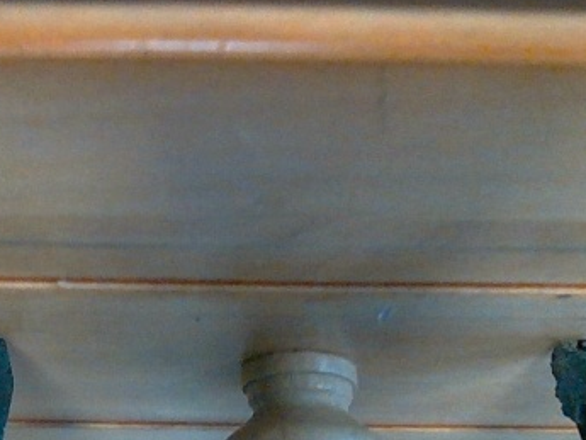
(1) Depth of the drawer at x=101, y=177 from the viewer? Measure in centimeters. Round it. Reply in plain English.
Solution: The camera sees the drawer at x=101, y=177 at a depth of 6cm.
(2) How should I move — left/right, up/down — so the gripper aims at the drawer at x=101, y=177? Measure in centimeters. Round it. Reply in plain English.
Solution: Lining up the fingers on the drawer at x=101, y=177 means moving them 2cm left and 4cm up.
